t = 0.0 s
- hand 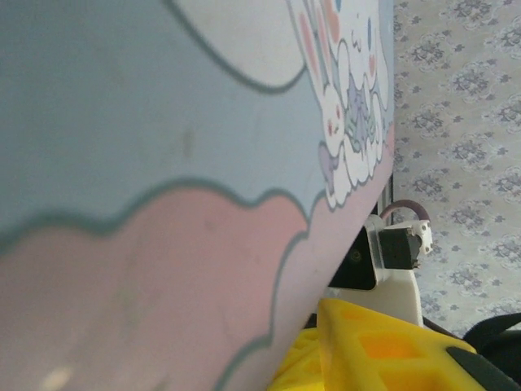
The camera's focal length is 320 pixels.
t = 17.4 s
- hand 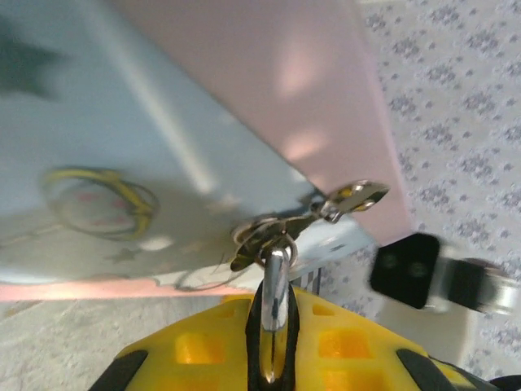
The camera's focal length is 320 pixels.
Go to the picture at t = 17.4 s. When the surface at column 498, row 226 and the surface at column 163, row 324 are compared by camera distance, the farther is the surface at column 498, row 226.
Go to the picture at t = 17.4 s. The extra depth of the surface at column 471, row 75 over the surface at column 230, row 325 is 0.509 m.
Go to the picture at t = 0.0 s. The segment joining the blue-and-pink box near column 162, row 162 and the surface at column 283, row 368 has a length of 0.125 m.
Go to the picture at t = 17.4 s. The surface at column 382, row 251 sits 0.194 m from the camera.
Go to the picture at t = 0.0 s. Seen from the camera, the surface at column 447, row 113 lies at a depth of 0.549 m.
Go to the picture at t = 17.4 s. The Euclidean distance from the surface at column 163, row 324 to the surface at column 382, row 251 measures 0.152 m.
